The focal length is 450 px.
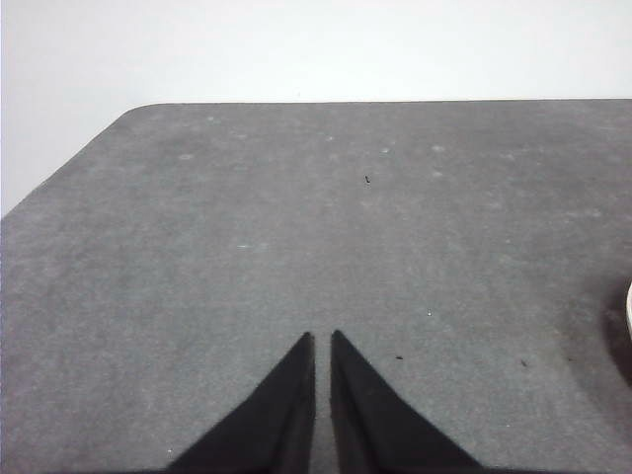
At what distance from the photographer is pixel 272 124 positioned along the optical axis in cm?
61.8

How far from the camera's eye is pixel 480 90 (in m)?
0.697

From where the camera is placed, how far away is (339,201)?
0.433 metres

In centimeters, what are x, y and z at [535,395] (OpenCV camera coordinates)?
(11.7, 8.7, 24.8)

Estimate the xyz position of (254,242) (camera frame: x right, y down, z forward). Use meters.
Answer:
(-0.058, 0.004, 0.374)

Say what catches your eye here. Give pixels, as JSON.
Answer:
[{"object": "white plate", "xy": [628, 307]}]

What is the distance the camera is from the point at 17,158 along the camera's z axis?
0.731m

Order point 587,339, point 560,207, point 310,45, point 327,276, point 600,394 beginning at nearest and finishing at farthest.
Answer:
point 600,394 → point 587,339 → point 327,276 → point 560,207 → point 310,45

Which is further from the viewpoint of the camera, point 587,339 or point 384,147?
point 384,147

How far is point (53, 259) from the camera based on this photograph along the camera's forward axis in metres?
0.356

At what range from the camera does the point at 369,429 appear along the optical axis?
3.00 inches

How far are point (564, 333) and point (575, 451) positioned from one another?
0.086 m

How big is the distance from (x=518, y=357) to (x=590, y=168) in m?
0.319

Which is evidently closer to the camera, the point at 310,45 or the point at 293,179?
the point at 293,179

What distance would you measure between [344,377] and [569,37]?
739 millimetres

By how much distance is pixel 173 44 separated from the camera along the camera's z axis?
0.653m

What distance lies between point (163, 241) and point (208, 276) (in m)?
0.068

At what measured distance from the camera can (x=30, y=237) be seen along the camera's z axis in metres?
0.383
